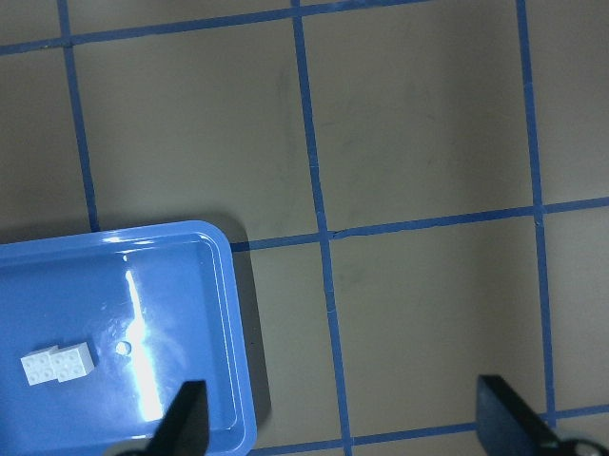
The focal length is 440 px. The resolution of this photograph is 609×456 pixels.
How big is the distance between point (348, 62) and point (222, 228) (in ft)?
0.728

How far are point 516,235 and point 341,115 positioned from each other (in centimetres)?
23.2

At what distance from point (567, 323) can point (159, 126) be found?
1.634ft

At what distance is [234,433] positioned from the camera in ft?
1.600

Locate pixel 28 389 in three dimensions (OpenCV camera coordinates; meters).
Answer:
(-0.311, 0.180, 0.492)

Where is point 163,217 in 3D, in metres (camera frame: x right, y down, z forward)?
(-0.154, -0.012, 0.477)

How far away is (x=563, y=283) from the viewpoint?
1.611 ft

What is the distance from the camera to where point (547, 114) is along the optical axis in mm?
473

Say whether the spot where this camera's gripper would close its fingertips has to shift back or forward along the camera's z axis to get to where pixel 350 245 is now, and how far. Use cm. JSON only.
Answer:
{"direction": "forward", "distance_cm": 32.3}

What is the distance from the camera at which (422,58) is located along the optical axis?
46.6cm

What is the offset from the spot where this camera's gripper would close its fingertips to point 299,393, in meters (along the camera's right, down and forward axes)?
(-0.020, 0.129, 0.338)

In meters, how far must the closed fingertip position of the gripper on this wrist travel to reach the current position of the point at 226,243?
0.308

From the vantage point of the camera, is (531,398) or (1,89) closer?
(1,89)

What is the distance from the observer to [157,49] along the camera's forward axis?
0.461 meters

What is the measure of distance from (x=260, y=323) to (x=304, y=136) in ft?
0.690

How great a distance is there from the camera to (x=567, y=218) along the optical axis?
0.484 metres

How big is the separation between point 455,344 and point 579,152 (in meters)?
0.249

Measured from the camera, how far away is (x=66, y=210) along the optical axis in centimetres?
47.6

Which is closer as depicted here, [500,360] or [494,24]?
[494,24]

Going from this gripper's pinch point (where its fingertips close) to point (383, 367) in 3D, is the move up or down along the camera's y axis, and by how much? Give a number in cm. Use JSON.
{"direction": "down", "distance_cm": 9.9}

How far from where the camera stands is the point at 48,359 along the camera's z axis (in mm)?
469

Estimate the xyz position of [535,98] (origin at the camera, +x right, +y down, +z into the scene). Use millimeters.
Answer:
(244, -139, 471)

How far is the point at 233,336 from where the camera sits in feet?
1.504

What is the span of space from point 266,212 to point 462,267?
8.80 inches
